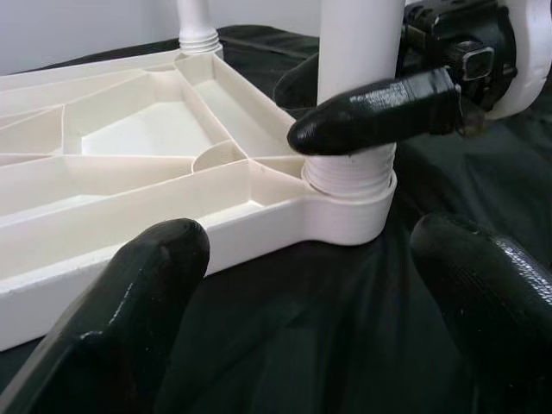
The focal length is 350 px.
1. So how far away from us is the spot at <115, 291> in this picture?
about 6cm
2. So how far away from us is the spot at <523, 296> in this picture?
about 6cm
3. So how far away from us is the spot at <147, 93> in this picture?
about 32cm
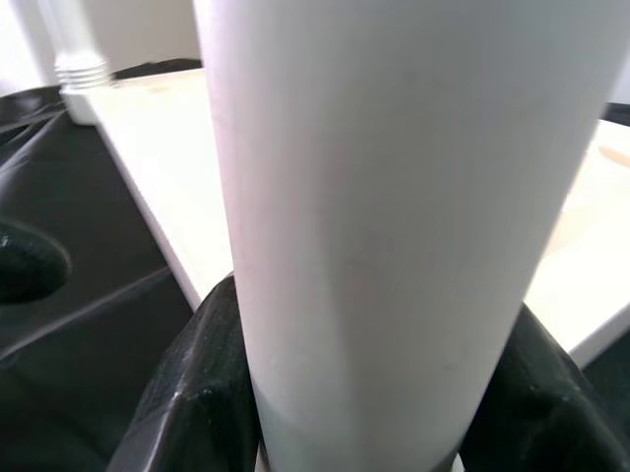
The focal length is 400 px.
4. So how far away from us is the spot at <301, 358> in this picture?
about 5cm
5. So how far away from us is the spot at <375, 91> in this picture?
about 4cm
6. So how far away from us is the spot at <305, 351> in this picture?
about 5cm
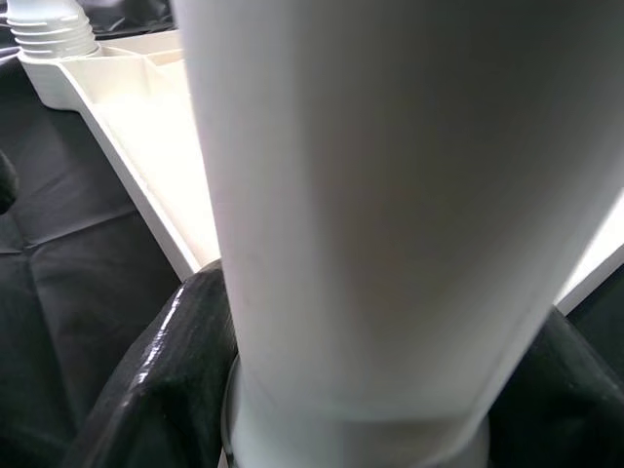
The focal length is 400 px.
7. So how far away from us is the spot at <369, 209> in this picture?
about 5cm
8. So how far away from us is the spot at <235, 414> in this picture?
about 6cm
9. So how far away from us is the spot at <201, 436> in this picture?
about 6cm
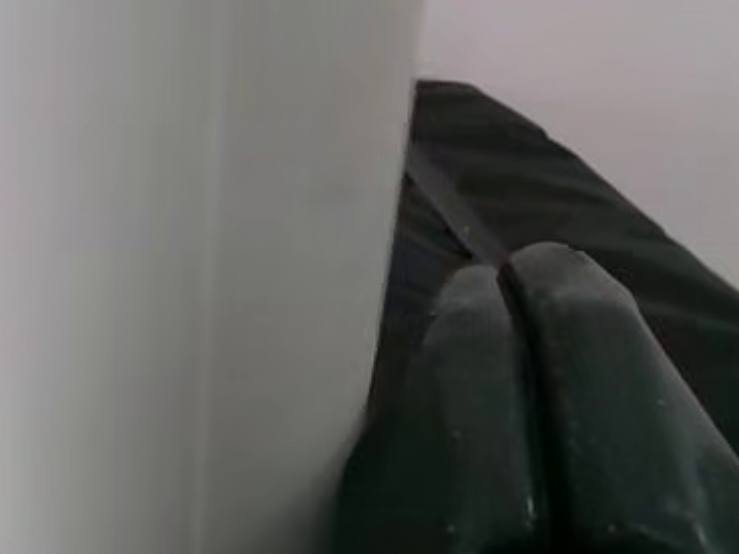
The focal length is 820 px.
10. So how far away from us is the spot at <282, 550> in this picture?
about 7cm
11. So how far away from us is the spot at <627, 316> in this picture?
about 7cm
12. So how far away from us is the spot at <360, 404> in this picture?
about 7cm
